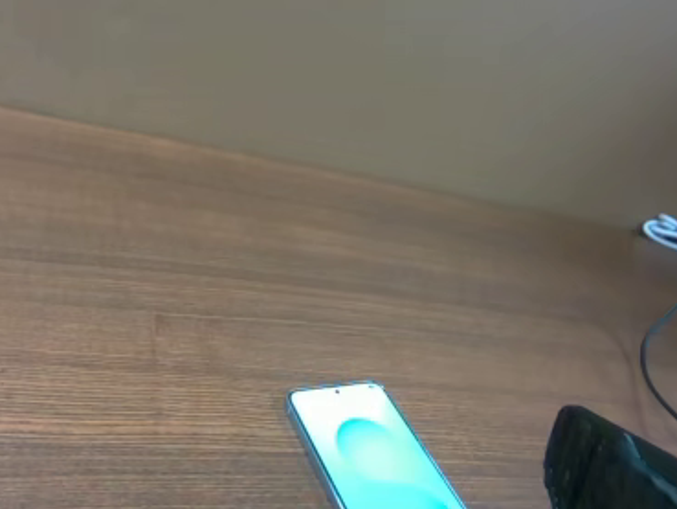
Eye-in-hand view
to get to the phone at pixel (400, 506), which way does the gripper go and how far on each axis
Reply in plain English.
It needs 6.8 cm right, 19.1 cm down and 13.9 cm forward.
